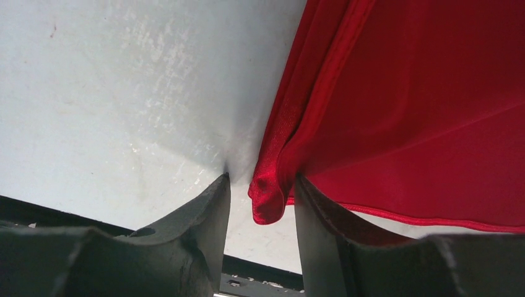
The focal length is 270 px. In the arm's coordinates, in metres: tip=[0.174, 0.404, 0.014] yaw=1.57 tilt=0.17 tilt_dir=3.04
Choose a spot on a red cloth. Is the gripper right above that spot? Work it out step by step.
Red cloth: at (396, 122)
Spot straight below the gripper: (261, 178)
Gap right in the picture ~ 0.063 m
Gap up in the picture ~ 0.039 m
Picture right, in the arm's axes = (cos(yaw), sin(yaw)) = (cos(1.57), sin(1.57)) = (0.001, 1.000)
Picture up, in the arm's axes = (-sin(yaw), cos(yaw)) = (-1.000, 0.001)
Move = gap right * picture right + gap up * picture up = 0.063 * (0.001, 1.000) + 0.039 * (-1.000, 0.001) = (-0.039, 0.063) m
Goal = tip + move = (0.174, 0.404) + (-0.039, 0.063) = (0.135, 0.467) m
Distance to move = sqrt((-0.039)**2 + 0.063**2) = 0.074 m
Lined up (within 0.02 m)? 0.074 >= 0.02, so no
